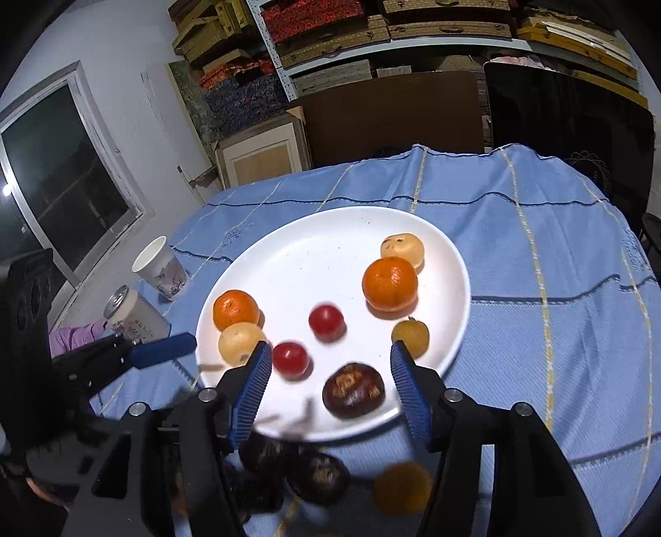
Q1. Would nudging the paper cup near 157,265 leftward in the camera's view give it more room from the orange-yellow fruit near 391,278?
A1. Yes.

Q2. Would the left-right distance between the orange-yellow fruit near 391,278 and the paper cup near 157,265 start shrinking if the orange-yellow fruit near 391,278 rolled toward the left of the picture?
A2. Yes.

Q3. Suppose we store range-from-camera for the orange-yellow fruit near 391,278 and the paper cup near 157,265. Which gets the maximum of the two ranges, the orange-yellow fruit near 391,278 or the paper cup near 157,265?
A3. The paper cup.

